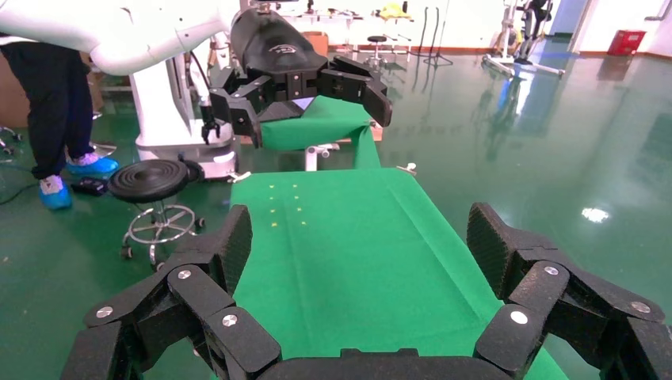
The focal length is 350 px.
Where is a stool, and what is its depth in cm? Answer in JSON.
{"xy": [150, 180], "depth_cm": 133.9}
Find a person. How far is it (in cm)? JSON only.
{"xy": [48, 103], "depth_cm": 158.6}
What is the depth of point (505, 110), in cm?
317.0
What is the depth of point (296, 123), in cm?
148.5
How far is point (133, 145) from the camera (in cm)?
232.5
